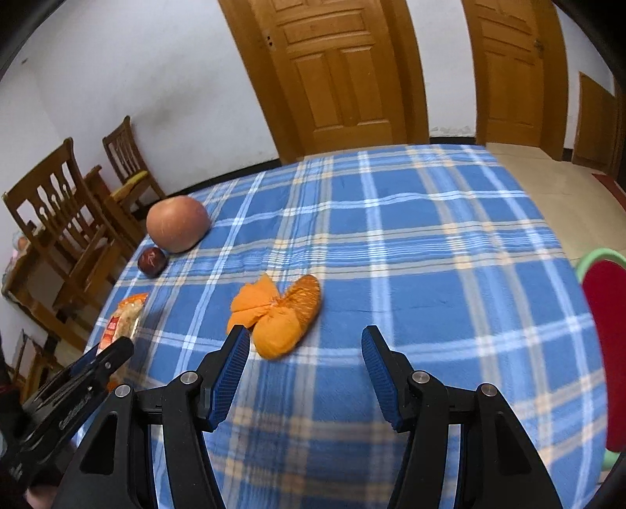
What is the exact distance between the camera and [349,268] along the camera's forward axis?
183 mm

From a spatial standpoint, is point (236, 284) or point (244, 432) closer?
point (244, 432)

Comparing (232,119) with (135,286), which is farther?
(232,119)

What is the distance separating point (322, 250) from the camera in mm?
202

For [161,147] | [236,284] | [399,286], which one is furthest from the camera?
[161,147]

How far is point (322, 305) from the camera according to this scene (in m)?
0.169

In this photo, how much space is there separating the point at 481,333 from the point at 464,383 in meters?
0.035

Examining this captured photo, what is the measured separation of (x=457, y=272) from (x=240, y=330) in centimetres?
14.9

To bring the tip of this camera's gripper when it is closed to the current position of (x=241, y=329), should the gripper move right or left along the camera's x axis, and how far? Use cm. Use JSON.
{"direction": "left", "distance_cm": 3.2}

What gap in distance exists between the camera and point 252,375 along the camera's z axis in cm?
14.7

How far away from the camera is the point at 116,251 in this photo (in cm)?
83.3

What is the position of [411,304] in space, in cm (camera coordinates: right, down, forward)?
(6.8, 2.4, 14.9)

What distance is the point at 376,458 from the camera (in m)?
0.095

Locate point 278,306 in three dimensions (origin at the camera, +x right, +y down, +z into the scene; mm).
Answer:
(-19, 25, 154)

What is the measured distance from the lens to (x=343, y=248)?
198 mm

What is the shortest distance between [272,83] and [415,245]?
61.30 inches

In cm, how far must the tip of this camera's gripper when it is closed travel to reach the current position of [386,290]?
6.6

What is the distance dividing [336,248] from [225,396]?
14.9cm

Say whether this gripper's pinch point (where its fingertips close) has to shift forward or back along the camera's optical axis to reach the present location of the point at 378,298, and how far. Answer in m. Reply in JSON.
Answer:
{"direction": "forward", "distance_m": 0.030}

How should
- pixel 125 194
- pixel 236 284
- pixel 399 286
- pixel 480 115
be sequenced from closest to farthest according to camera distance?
pixel 399 286 → pixel 236 284 → pixel 480 115 → pixel 125 194

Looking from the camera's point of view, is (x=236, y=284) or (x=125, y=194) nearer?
(x=236, y=284)

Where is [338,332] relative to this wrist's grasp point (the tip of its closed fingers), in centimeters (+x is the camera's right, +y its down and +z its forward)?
(1.8, 0.5, 2.3)

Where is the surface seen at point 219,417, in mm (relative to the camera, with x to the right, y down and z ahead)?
(-31, 52, 68)

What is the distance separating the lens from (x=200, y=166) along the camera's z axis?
154.2cm

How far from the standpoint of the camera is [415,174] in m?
0.238

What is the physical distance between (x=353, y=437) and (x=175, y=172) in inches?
78.20

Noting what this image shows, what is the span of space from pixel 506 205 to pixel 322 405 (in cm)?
23.9
